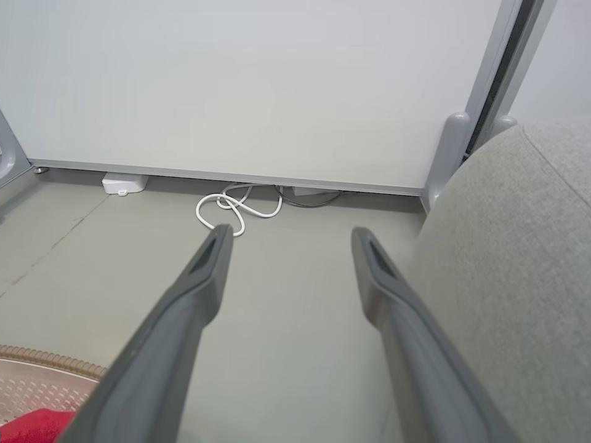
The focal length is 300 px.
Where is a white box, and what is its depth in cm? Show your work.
Pixel: (120, 183)
Opposite edges: (102, 183), (145, 186)
Apparent span = sqrt((145 - 102)^2 + (186 - 183)^2) = 43 px
Real span: about 9.9 cm
Distance = focal length * real span / apparent span = 300 * 9.9 / 43 = 69.1 cm
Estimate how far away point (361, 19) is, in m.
0.450
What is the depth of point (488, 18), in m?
0.426
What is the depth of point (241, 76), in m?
0.529
